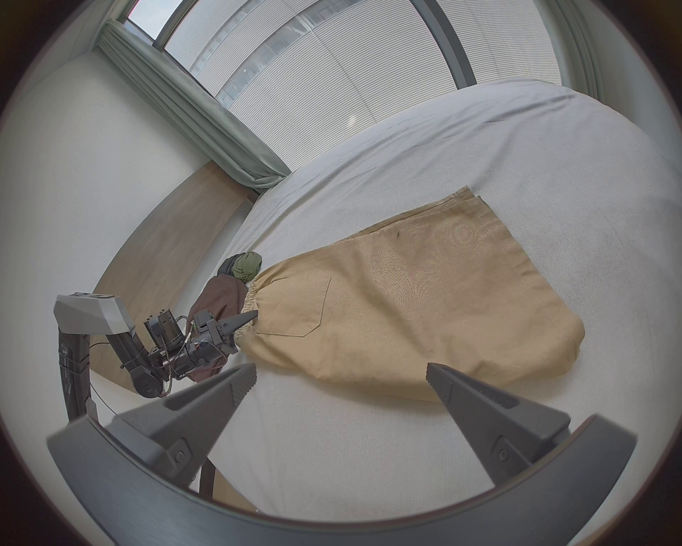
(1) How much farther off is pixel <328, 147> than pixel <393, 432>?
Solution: 96.2 centimetres
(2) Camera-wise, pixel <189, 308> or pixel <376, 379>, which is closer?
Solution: pixel <376, 379>
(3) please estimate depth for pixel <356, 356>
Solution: 19.4 centimetres
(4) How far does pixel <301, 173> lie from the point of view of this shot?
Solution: 99.6 centimetres
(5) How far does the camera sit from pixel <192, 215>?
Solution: 88.6 centimetres
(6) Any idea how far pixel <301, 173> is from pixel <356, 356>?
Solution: 108.2 centimetres
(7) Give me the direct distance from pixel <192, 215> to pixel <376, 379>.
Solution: 124.8 centimetres
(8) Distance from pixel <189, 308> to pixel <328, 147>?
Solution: 129.9 centimetres
